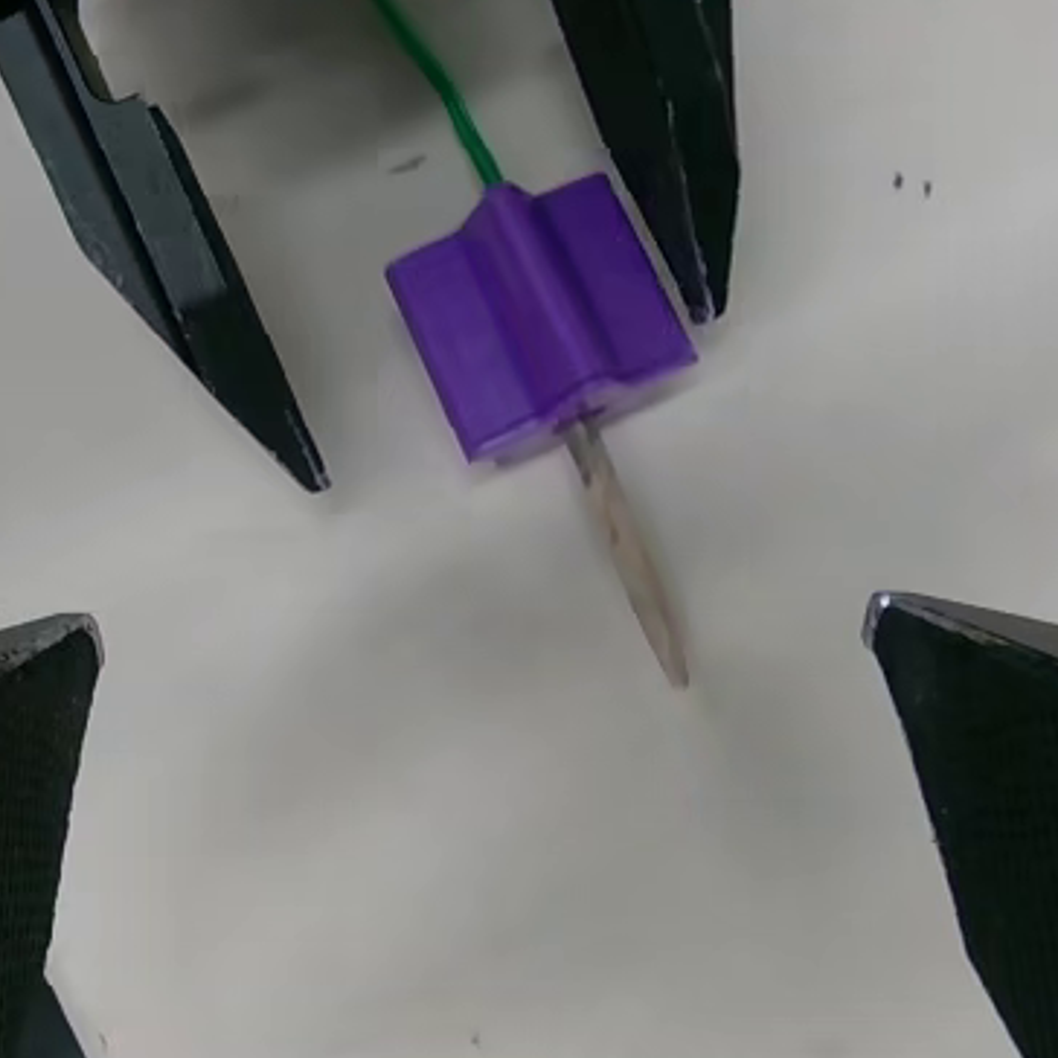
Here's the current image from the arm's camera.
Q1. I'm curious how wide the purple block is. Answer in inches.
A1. 1.3 inches.

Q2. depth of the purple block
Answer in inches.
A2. 6.0 inches.

